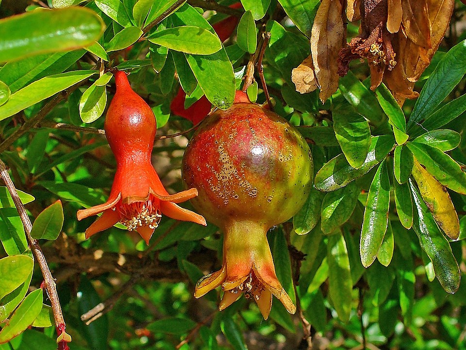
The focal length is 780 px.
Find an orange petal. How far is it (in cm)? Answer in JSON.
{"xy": [181, 213], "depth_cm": 22.9}
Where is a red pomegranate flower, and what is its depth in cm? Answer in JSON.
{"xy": [136, 170], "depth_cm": 22.6}
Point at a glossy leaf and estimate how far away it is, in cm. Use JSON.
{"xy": [435, 244], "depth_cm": 25.3}
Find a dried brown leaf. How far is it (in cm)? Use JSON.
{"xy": [304, 76], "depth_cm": 23.8}
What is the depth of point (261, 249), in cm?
24.0
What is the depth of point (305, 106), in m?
0.273
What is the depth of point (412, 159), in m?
0.249
